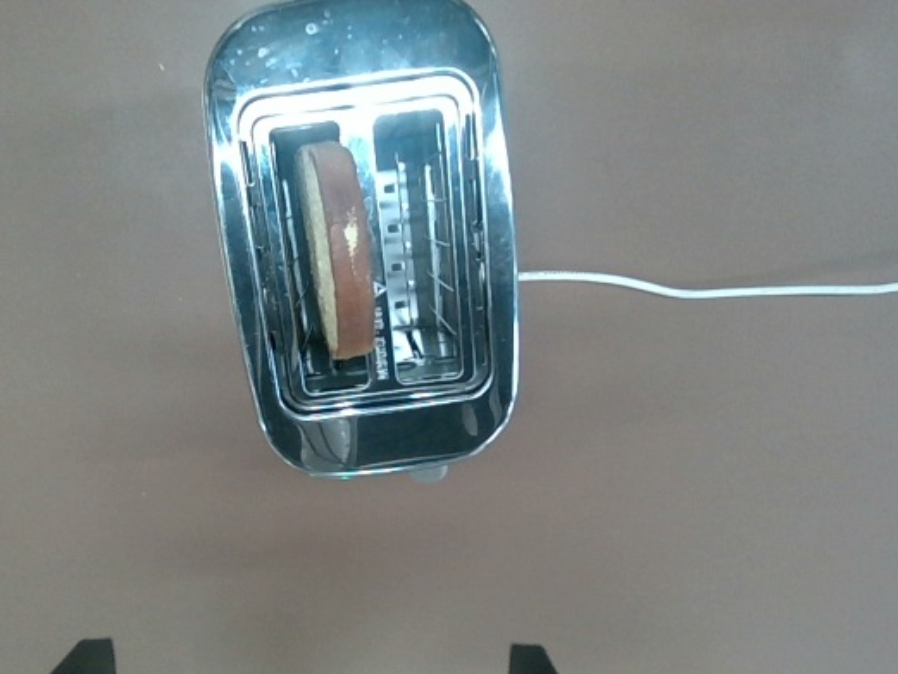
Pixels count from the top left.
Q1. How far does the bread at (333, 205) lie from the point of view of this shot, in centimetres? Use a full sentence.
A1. The range from the camera to the bread at (333, 205) is 29.4 cm.

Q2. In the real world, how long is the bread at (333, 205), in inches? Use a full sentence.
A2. The longest side of the bread at (333, 205) is approximately 3.9 in.

